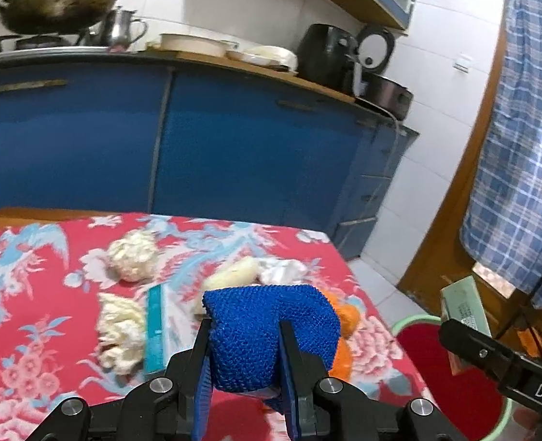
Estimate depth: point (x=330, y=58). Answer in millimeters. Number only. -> 1016
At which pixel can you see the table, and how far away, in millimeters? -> (x=15, y=355), 171 millimeters
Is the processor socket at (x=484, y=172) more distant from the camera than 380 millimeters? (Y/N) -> can't see any processor socket
